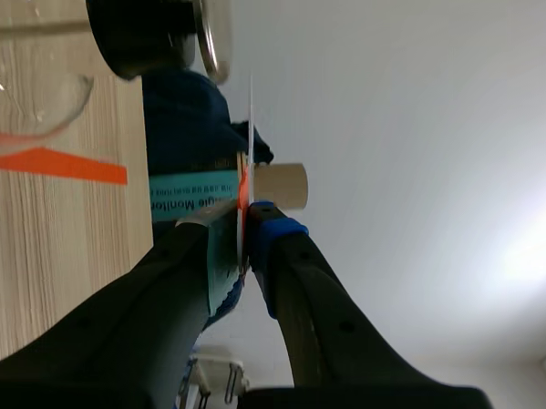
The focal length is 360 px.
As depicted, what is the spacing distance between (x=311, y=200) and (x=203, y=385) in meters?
1.556

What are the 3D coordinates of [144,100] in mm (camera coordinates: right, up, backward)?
(-180, 145, -499)

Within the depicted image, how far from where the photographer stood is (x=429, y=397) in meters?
0.043

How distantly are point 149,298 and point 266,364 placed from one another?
2243 millimetres

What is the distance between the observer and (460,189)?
112.2 cm

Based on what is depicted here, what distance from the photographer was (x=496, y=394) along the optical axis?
207.1 centimetres

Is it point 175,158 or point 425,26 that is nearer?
point 175,158

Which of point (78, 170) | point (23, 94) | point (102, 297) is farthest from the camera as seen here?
point (78, 170)

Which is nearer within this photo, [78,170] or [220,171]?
[78,170]

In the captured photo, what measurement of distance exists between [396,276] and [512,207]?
51.1cm

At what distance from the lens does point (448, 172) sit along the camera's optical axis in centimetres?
107.2

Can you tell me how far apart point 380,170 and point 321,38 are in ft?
1.450

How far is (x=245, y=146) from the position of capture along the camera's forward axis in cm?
53.7

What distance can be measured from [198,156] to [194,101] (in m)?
0.097

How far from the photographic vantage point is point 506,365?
7.068 ft

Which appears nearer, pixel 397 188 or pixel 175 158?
pixel 175 158

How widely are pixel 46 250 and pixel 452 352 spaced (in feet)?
7.536

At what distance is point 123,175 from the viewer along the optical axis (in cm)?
37.6

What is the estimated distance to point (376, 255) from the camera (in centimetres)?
137.8

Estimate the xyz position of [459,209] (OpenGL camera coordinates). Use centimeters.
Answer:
(63.2, -1.5, -118.8)

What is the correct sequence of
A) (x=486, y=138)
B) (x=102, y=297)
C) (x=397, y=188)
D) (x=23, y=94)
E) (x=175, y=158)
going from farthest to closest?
1. (x=397, y=188)
2. (x=486, y=138)
3. (x=175, y=158)
4. (x=23, y=94)
5. (x=102, y=297)

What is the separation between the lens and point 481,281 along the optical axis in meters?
1.499

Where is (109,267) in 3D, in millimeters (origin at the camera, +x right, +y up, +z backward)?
(-153, -59, -334)
